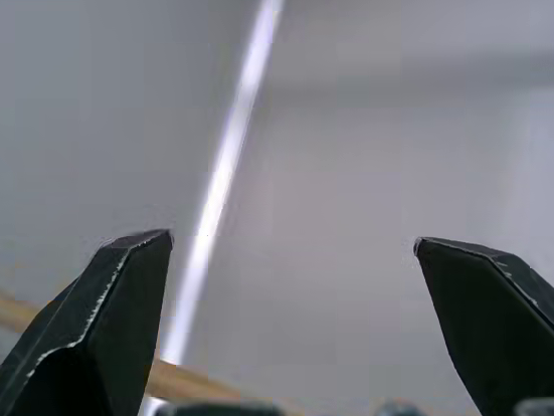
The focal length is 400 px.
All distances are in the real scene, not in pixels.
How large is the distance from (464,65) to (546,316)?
3.027ft

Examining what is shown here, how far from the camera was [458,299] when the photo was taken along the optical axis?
8.4 cm

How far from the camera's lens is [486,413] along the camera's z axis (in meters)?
0.076

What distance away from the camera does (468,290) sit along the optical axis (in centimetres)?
8.0

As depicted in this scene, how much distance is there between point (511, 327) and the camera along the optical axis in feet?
0.220

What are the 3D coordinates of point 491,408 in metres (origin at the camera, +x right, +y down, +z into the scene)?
(0.040, 0.038, 0.074)

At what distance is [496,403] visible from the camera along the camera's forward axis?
0.073 metres

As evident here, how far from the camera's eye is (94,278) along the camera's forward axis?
68 mm

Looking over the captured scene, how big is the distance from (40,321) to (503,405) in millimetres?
81

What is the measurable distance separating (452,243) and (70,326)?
80 mm

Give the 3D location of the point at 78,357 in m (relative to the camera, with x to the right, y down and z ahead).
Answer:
(-0.029, 0.022, 0.056)

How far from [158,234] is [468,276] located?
6.9cm

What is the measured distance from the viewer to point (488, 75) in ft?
2.768

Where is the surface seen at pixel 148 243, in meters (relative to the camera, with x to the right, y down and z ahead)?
(-0.027, 0.008, 0.084)

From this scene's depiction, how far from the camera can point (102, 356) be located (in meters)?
0.059

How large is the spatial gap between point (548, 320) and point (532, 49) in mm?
976

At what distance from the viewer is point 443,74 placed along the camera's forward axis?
856 millimetres

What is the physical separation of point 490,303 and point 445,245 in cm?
2.2
